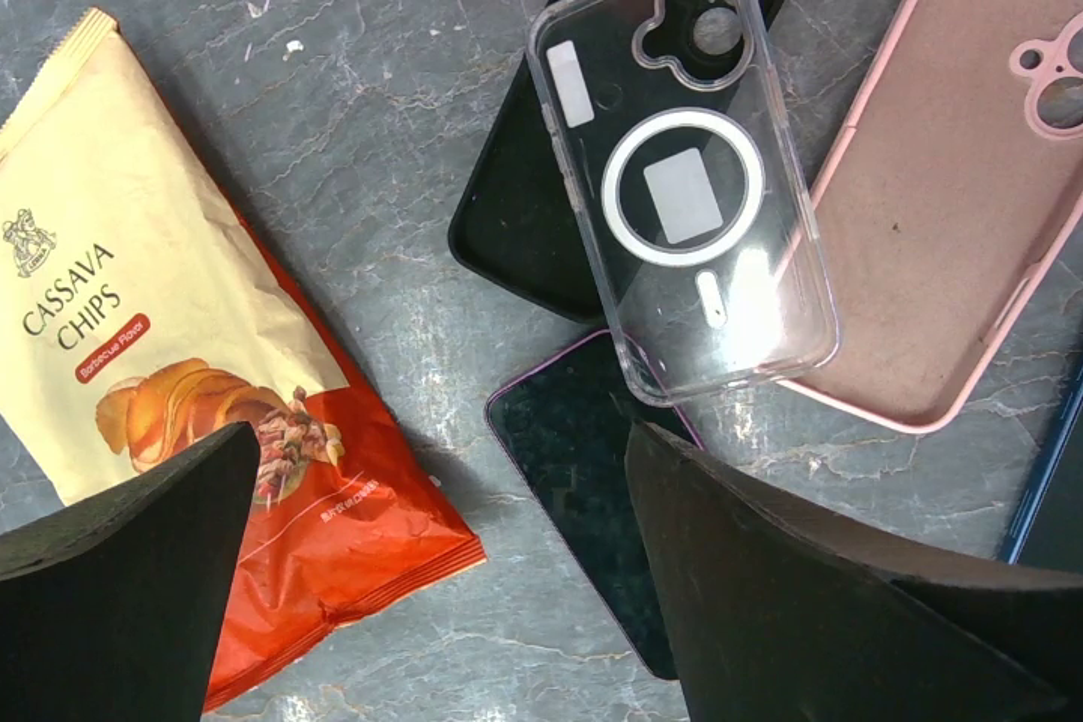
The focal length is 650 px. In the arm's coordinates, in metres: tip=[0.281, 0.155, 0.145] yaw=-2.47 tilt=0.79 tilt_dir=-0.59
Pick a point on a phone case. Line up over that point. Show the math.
Phone case: at (665, 121)
Where the gripper would land: (534, 363)
Gap right in the picture ~ 0.049 m
Gap up in the picture ~ 0.091 m
Picture right, in the arm's axes = (cos(yaw), sin(yaw)) = (cos(-2.47), sin(-2.47)) = (-0.783, -0.622)
Picture up, in the arm's axes = (-sin(yaw), cos(yaw)) = (0.622, -0.783)
Move = gap right * picture right + gap up * picture up = 0.049 * (-0.783, -0.622) + 0.091 * (0.622, -0.783) = (0.018, -0.102) m
New position = tip + move = (0.281, 0.155) + (0.018, -0.102) = (0.299, 0.053) m
Length of the move = sqrt(0.018**2 + (-0.102)**2) = 0.104 m
Lined up before moving (within 0.02 m)? 0.104 >= 0.02, so no
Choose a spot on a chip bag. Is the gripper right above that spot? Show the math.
Chip bag: at (125, 322)
Where the gripper would land: (534, 363)
Gap right in the picture ~ -0.188 m
Gap up in the picture ~ 0.018 m
Picture right, in the arm's axes = (cos(yaw), sin(yaw)) = (cos(-2.47), sin(-2.47)) = (-0.783, -0.622)
Picture up, in the arm's axes = (-sin(yaw), cos(yaw)) = (0.622, -0.783)
Move = gap right * picture right + gap up * picture up = -0.188 * (-0.783, -0.622) + 0.018 * (0.622, -0.783) = (0.158, 0.103) m
New position = tip + move = (0.281, 0.155) + (0.158, 0.103) = (0.439, 0.258) m
Length of the move = sqrt(0.158**2 + 0.103**2) = 0.189 m
Lined up (within 0.02 m)? 0.189 >= 0.02, so no
